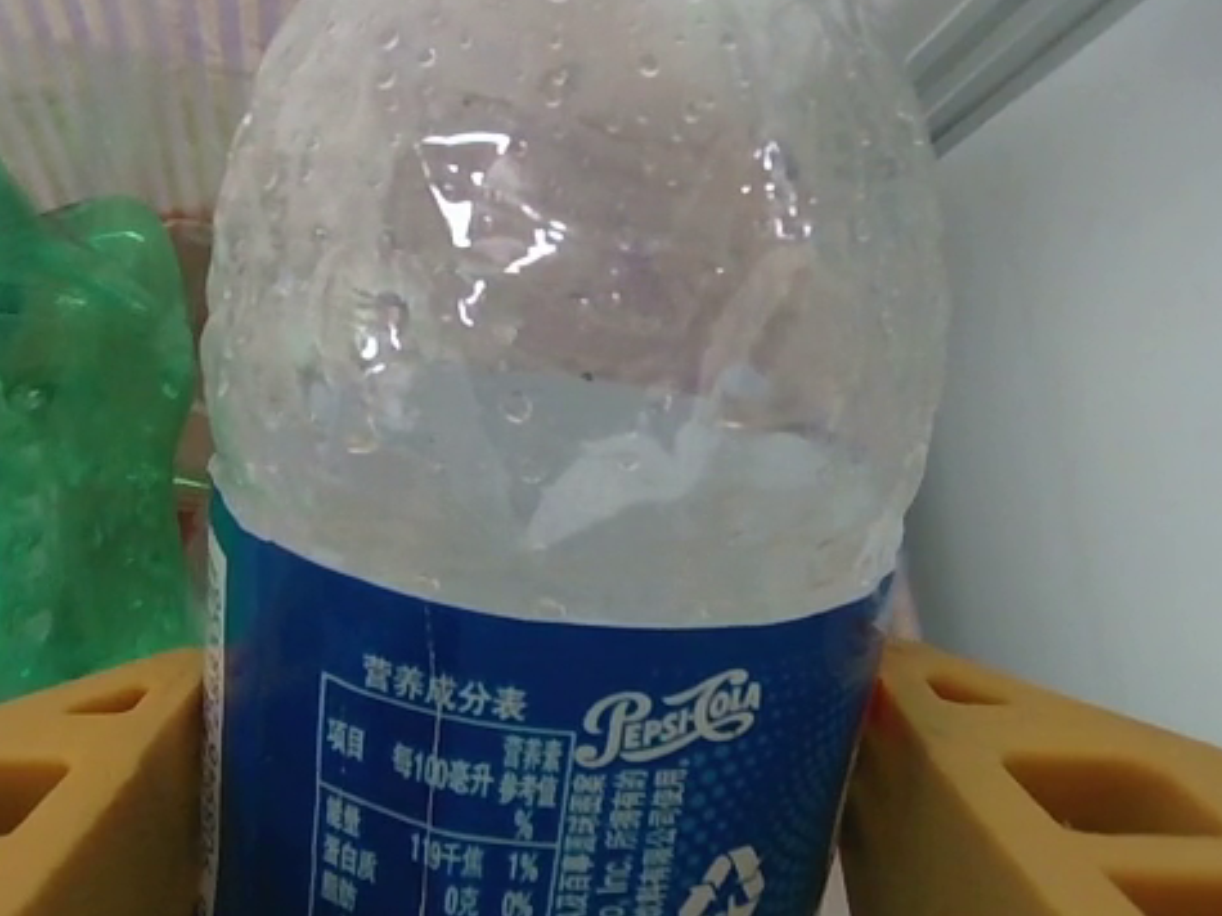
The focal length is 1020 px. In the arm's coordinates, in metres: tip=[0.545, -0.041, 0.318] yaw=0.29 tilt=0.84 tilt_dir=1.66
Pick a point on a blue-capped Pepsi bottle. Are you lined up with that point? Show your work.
Blue-capped Pepsi bottle: at (577, 284)
Spot straight below the gripper: (531, 696)
Gap right in the picture ~ -0.005 m (as if seen from straight overhead; perspective puts the point's pixel right of the landing spot)
Gap up in the picture ~ 0.025 m
Picture right, in the arm's axes = (cos(yaw), sin(yaw)) = (cos(0.29), sin(0.29)) = (0.958, 0.286)
Picture up, in the arm's axes = (-sin(yaw), cos(yaw)) = (-0.286, 0.958)
Move = gap right * picture right + gap up * picture up = -0.005 * (0.958, 0.286) + 0.025 * (-0.286, 0.958) = (-0.012, 0.023) m
New position = tip + move = (0.545, -0.041) + (-0.012, 0.023) = (0.533, -0.018) m
Distance to move = sqrt((-0.012)**2 + 0.023**2) = 0.026 m
Lined up (within 0.02 m)? 0.026 >= 0.02, so no
